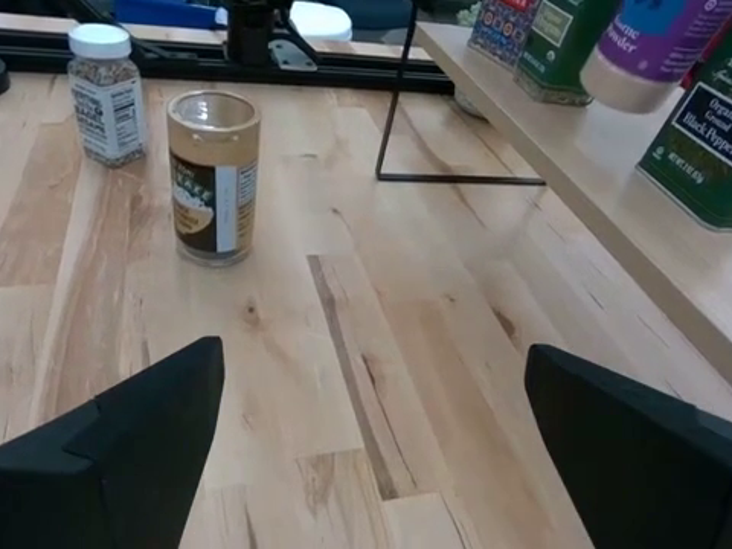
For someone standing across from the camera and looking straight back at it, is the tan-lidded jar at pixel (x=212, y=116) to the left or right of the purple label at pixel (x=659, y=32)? Right
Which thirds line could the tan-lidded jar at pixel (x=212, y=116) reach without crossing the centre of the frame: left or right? Left
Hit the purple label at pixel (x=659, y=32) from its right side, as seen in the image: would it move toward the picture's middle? Yes
